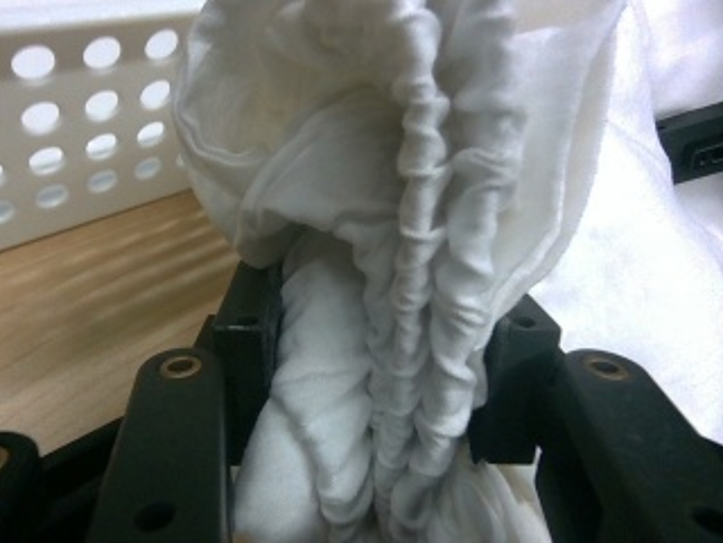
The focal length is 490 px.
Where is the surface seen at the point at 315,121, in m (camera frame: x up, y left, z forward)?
(0.024, 0.007, 0.077)

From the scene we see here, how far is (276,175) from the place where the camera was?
81 millimetres

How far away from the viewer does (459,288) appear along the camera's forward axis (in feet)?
0.227

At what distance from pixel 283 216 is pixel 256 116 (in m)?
0.018

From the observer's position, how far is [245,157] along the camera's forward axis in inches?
3.32

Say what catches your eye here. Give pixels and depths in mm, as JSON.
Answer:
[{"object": "basket wall", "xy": [44, 125], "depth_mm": 114}, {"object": "ruffled hem", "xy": [416, 281], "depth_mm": 71}]

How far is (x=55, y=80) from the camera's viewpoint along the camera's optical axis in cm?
10.5

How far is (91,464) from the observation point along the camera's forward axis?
0.209ft

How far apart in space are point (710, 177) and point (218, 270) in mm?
187

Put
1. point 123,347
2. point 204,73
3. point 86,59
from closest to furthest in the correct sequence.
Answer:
point 204,73
point 86,59
point 123,347

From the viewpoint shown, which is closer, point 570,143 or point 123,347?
point 570,143

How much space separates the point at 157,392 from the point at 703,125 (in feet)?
0.621

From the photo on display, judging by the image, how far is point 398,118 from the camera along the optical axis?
7.4cm

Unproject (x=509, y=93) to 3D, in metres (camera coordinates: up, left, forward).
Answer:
(0.022, -0.018, 0.062)

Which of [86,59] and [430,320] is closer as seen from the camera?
[430,320]

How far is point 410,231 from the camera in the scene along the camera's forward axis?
2.73 inches

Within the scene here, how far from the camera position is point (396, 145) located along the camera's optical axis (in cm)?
7.5

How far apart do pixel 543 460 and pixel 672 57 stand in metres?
0.158
